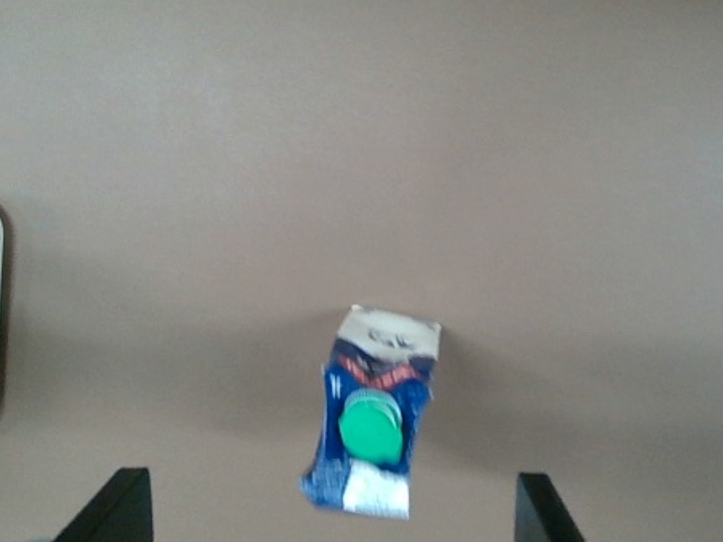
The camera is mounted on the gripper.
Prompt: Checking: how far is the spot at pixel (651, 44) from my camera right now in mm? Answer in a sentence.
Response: The depth is 465 millimetres.

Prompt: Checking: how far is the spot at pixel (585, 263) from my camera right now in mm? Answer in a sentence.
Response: The depth is 491 millimetres.

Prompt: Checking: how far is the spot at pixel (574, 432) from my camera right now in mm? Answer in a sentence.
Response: The depth is 508 millimetres.

